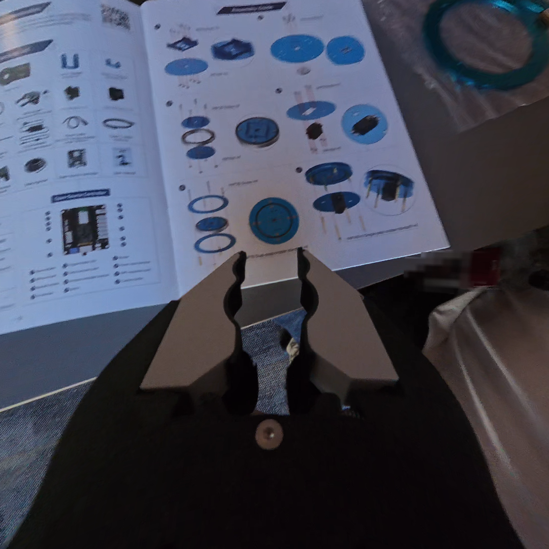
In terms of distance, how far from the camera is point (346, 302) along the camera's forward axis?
9.2cm

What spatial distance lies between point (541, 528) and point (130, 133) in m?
0.40

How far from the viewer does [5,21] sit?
0.630 ft

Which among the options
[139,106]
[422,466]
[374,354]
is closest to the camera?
[422,466]

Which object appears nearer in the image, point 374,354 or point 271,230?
point 374,354

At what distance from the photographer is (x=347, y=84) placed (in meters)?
0.21

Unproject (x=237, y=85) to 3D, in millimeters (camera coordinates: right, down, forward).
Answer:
(-33, -168, 205)

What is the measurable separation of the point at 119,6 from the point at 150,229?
218 mm

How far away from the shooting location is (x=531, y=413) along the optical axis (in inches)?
6.43

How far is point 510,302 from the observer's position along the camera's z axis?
209 millimetres

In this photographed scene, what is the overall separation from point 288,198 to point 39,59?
229mm

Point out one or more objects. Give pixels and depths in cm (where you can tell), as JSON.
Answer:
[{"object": "blurred blue ring", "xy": [487, 50]}, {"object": "open instruction booklet", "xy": [267, 166], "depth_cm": 19.2}]

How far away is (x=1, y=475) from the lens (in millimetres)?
811

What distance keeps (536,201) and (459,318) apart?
0.387ft

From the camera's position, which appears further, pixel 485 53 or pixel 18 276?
pixel 485 53

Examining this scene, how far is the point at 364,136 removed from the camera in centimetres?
19.9

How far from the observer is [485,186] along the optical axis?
192mm

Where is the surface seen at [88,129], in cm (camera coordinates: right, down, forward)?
(-14.3, -11.2, 17.8)
